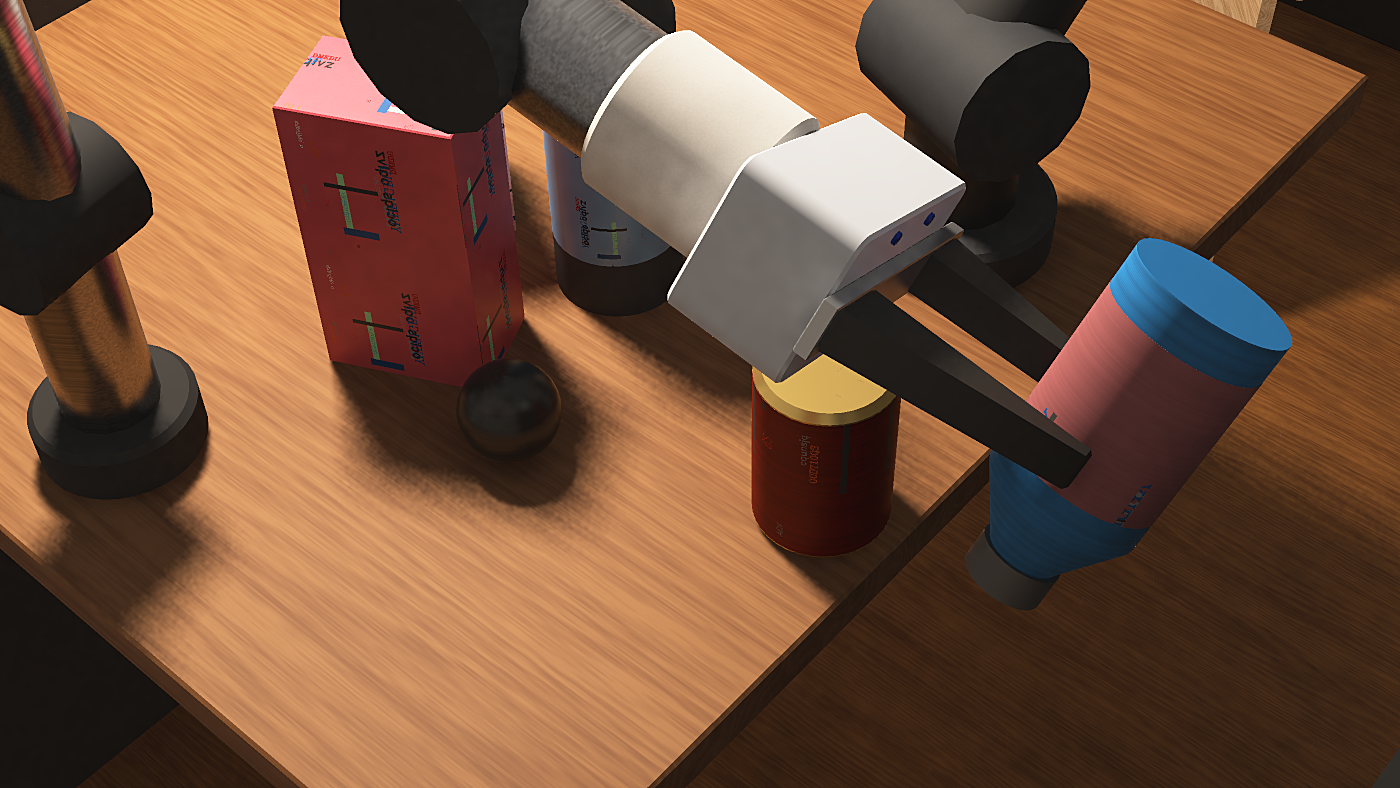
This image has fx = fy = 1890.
How far off is the ball at pixel <508, 410> from whoever took this picture? [centimetres]
99.1
Tell me the distance between the camera and the box at pixel <399, 225>. [centimetres]
98.8
Relative to the camera, is the bottle at pixel <1131, 415> farther off than the surface at <524, 228>?
nope
How far away from the viewer does the surface at <1369, 493> sit? [centimetres]
196.5
Checking: how far is the surface at <974, 229> from my camera right now? [centimetres]
110.2
distance camera the can at pixel <822, 458>
[centimetres]
92.1
Assess if the surface at <132, 227> is at a larger distance from the camera than the surface at <128, 248>.
nope
Report the depth value at the surface at <115, 249>. [centimetres]
94.3
